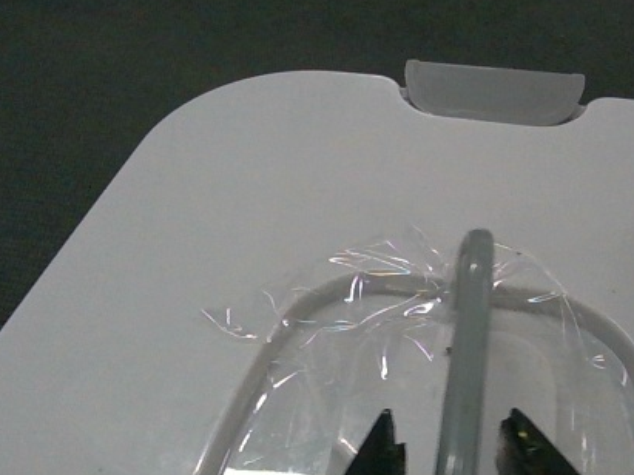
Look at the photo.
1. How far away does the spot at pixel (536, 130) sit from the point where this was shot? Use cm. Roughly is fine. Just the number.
19
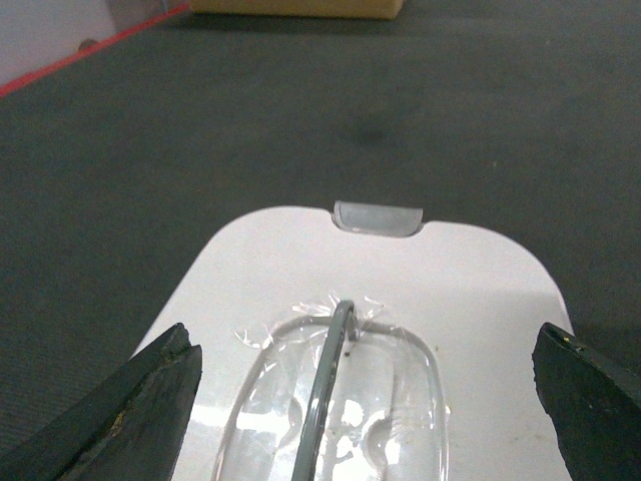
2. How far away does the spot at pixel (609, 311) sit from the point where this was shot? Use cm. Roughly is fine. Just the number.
24
